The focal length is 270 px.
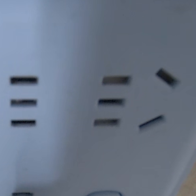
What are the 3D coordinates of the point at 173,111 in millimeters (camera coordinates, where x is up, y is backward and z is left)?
(-5, -98, -24)

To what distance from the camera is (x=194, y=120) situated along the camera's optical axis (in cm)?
10.3

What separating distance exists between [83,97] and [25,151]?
0.03m

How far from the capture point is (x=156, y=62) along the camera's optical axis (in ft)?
0.29

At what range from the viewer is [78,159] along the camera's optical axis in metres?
0.10

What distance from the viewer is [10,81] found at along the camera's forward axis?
2.95 inches

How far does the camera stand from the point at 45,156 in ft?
0.29

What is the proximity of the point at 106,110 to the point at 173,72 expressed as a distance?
0.02 meters

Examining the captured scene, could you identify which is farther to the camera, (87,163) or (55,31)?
(87,163)

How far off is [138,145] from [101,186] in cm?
2.1

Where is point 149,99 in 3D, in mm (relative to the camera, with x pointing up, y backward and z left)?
(-1, -93, -15)

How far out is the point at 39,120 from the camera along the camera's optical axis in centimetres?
8.3

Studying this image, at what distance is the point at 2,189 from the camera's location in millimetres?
92

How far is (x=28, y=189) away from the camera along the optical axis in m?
0.10

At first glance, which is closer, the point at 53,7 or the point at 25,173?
the point at 53,7
